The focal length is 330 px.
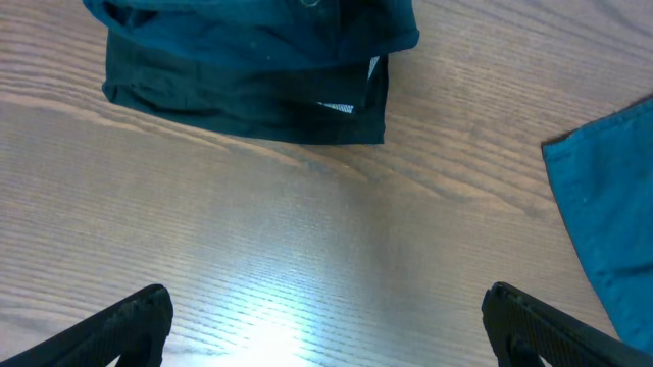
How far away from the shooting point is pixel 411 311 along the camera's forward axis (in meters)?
0.31

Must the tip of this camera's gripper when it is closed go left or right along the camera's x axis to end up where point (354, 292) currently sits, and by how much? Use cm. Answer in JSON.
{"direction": "right", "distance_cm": 2.5}

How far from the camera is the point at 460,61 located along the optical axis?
33.8 cm

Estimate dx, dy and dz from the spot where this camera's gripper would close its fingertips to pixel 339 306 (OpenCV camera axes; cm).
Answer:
(1.0, 8.1, 21.6)

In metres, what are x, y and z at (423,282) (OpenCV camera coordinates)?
(0.091, 0.095, 0.317)

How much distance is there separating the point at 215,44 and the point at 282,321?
24.7cm

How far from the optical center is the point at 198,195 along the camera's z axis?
313 millimetres

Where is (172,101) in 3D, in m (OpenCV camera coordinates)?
(-0.143, -0.076, 0.303)

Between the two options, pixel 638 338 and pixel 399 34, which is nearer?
pixel 399 34

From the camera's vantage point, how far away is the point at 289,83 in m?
0.28

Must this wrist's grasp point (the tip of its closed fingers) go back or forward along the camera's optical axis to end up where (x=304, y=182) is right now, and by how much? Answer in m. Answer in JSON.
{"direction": "forward", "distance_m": 0.224}

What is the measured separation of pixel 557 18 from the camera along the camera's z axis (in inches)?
13.69

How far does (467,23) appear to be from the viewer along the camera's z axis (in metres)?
0.34

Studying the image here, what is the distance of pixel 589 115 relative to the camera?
34.1 cm

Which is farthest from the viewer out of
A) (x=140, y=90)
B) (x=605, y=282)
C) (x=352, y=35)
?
(x=605, y=282)

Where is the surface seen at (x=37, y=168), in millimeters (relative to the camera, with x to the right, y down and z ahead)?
(-274, -14, 307)

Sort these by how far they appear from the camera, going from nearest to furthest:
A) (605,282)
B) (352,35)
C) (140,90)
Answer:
(352,35) < (140,90) < (605,282)

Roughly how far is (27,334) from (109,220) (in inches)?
4.77

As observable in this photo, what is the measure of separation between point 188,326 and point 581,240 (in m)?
0.39

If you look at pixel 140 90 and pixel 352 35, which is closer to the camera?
pixel 352 35

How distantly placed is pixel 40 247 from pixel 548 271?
48.4 centimetres

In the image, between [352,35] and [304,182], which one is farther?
[304,182]

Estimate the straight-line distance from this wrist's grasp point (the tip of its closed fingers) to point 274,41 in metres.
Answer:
0.23

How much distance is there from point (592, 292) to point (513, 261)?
0.09 metres

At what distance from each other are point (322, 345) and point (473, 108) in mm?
274

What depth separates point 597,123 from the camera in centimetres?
34.0

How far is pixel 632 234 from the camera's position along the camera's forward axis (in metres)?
0.33
